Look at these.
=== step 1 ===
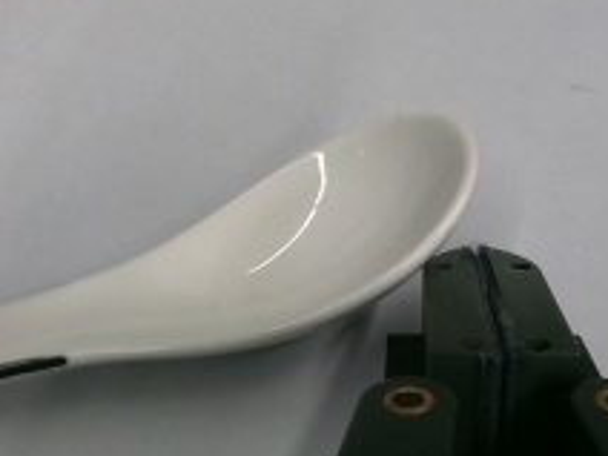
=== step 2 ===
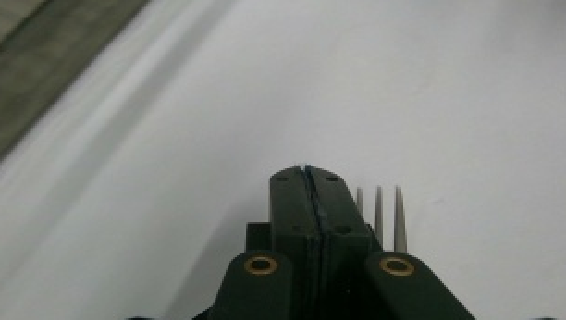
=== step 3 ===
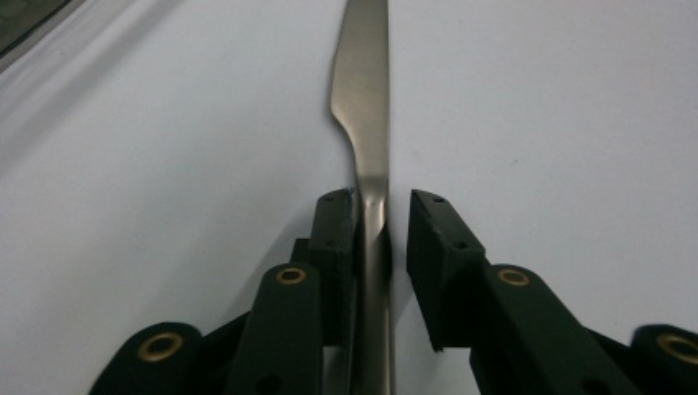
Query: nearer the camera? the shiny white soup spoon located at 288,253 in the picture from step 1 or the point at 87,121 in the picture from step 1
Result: the shiny white soup spoon located at 288,253 in the picture from step 1
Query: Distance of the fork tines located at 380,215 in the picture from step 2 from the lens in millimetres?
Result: 129 millimeters
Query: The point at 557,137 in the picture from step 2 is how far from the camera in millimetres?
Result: 147 millimeters
